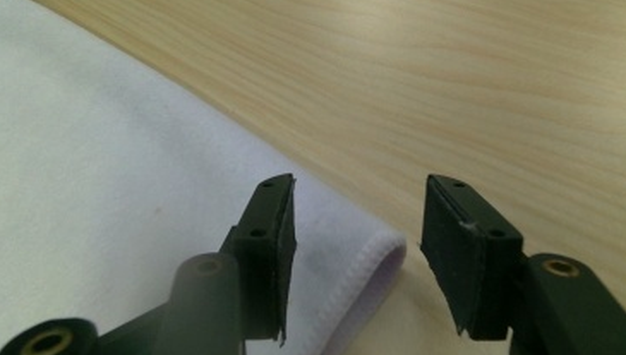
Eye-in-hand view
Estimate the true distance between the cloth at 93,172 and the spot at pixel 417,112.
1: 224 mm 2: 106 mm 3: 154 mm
3: 154 mm

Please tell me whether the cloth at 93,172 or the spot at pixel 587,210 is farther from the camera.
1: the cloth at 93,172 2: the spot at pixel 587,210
1: the cloth at 93,172

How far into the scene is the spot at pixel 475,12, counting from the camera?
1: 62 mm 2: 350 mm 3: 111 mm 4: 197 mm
4: 197 mm

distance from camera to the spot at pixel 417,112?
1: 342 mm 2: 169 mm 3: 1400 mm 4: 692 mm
2: 169 mm

